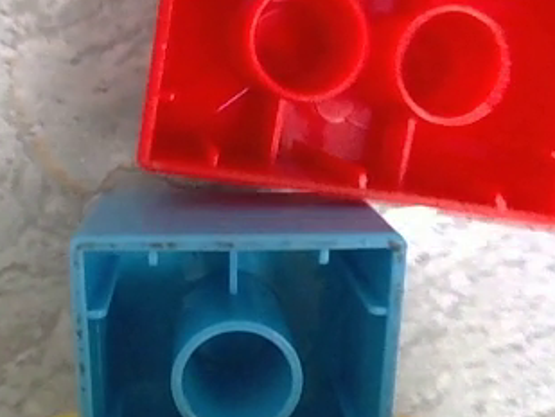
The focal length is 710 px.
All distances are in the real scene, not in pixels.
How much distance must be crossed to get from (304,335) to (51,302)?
0.116 ft

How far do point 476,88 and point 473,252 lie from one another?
34 mm

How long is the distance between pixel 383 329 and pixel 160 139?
31 mm

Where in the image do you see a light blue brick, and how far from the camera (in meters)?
(237,351), 0.083 meters

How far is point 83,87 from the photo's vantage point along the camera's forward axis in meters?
0.09

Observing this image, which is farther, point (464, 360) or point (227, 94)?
point (464, 360)

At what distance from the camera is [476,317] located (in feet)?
0.35

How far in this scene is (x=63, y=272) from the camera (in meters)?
0.10

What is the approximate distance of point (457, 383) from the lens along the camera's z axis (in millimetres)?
110

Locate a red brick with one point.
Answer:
(385, 53)

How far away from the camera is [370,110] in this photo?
0.08 metres

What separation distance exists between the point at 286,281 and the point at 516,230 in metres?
0.04

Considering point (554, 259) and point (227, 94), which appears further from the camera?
point (554, 259)

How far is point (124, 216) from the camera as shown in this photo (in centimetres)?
7.5

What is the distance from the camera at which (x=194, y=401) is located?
0.237ft

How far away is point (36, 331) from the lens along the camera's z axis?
0.10m

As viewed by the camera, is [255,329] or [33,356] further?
[33,356]

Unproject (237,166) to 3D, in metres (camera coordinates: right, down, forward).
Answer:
(-0.004, -0.005, 0.077)

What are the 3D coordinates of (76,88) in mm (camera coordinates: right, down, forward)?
(-27, -16, 91)
